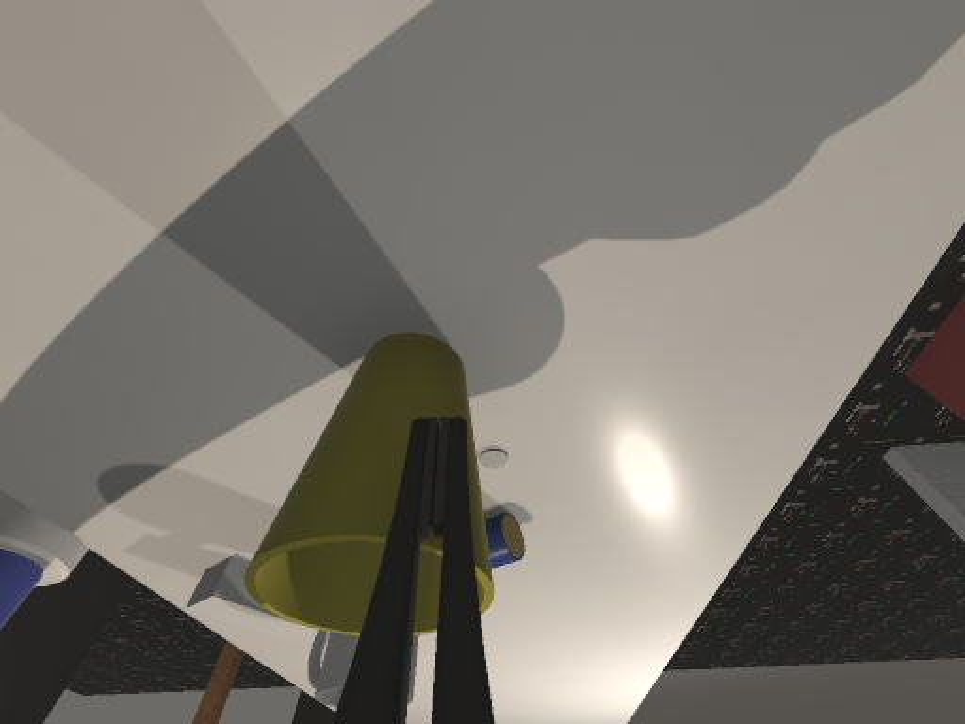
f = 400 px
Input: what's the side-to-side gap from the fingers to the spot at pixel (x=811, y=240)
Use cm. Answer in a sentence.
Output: The off-center distance of the spot at pixel (x=811, y=240) from the gripper centerline is 15.1 cm to the right.
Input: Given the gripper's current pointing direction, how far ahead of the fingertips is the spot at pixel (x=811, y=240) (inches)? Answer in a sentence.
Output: Along the gripper's pointing direction, the spot at pixel (x=811, y=240) lies ahead of the fingertips by 3.1 in.
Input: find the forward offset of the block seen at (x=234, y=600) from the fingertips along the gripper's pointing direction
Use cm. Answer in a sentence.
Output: Depth-wise, along the approach, the block seen at (x=234, y=600) lies in front of the fingers by 4.0 cm.
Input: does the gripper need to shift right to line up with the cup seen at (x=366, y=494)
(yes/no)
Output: no
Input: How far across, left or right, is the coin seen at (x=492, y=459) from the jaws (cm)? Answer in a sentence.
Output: The off-center distance of the coin seen at (x=492, y=459) from the gripper centerline is 2.1 cm to the right.
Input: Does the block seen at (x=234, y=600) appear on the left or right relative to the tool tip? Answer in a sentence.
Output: From the hand's current position, the block seen at (x=234, y=600) is to the left.
